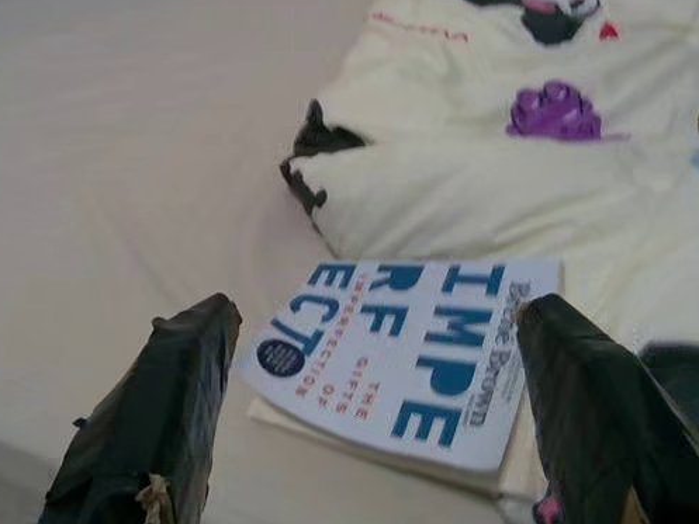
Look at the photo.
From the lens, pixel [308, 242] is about 521 millimeters away.
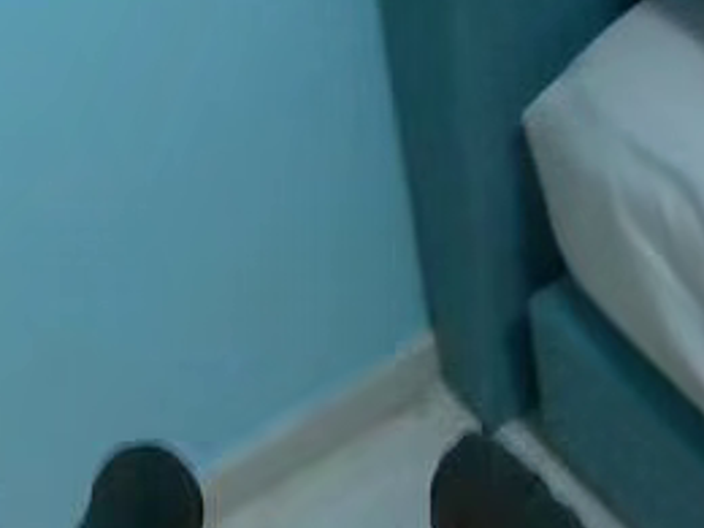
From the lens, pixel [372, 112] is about 819 millimeters away.
